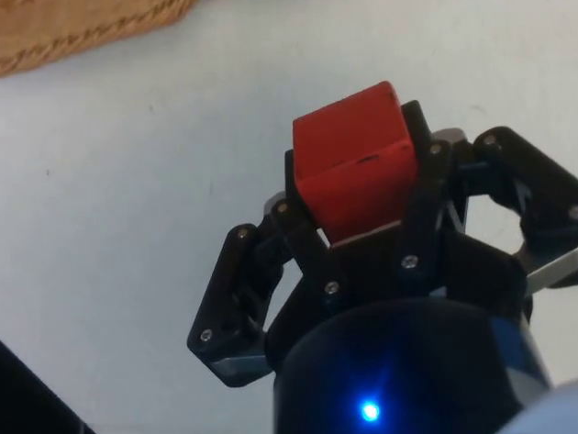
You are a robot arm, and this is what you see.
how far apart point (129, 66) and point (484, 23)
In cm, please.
Estimated: 26.1 centimetres.
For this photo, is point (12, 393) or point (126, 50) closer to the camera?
The nearer one is point (126, 50).
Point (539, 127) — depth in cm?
45.1 centimetres, roughly.
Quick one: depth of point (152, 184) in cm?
Roughly 49.0 centimetres from the viewpoint.
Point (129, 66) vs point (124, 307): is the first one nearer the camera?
yes
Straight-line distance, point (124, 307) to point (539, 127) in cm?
I'd say 42.9 centimetres.
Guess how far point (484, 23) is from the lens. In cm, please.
Maybe 40.2 centimetres.
